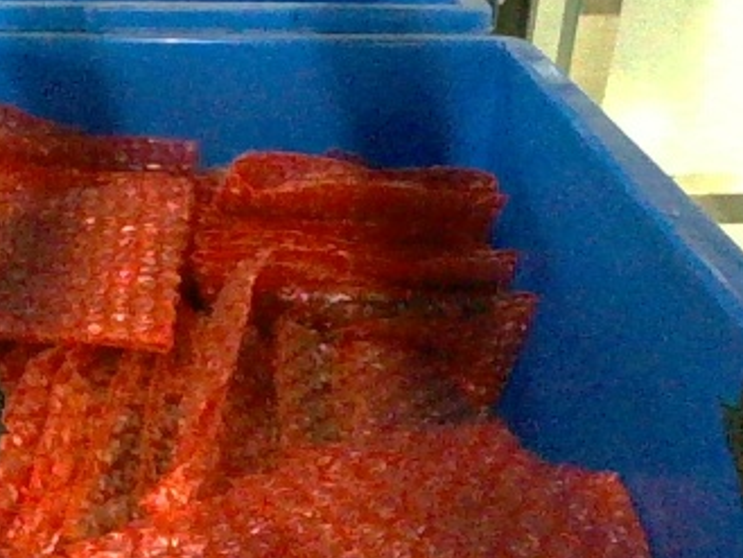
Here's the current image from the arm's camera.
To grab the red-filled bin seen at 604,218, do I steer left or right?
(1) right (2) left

(1) right

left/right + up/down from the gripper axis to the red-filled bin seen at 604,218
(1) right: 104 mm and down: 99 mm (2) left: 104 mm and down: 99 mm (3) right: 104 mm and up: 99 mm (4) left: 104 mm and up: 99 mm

(1) right: 104 mm and down: 99 mm

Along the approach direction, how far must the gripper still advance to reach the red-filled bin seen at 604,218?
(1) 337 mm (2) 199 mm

(2) 199 mm

